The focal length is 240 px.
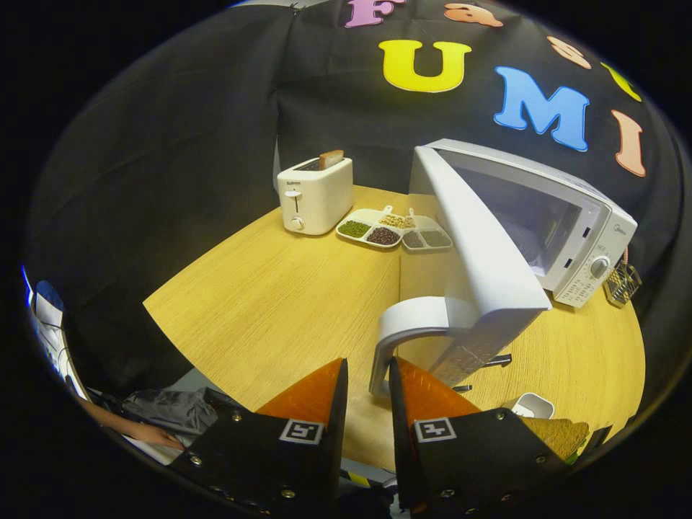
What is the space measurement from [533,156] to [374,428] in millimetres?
881

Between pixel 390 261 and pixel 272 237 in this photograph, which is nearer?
pixel 390 261

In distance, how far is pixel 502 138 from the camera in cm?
53.2

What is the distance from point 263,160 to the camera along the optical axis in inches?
33.51

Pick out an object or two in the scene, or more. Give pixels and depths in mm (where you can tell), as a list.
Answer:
- small white cup [532, 405]: 168 mm
- food [562, 435]
- white toaster [313, 195]: 468 mm
- microwave [580, 238]

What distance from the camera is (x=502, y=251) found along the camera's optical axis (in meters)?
0.097

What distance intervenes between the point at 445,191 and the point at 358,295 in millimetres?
259

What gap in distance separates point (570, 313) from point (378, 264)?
0.417 m

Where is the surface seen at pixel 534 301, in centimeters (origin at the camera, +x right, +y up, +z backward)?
(7.4, -1.9, -7.1)

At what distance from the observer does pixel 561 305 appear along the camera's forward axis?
31.0 centimetres

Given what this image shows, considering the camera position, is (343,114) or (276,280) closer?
(276,280)

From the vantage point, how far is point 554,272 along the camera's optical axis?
0.310m

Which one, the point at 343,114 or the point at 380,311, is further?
the point at 343,114

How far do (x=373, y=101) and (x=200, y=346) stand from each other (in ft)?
2.997

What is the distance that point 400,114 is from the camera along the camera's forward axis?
639 millimetres

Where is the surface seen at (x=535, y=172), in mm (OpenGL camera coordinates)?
(270, 152, -240)

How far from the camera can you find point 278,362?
0.277 m

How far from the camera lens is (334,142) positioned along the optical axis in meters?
0.805
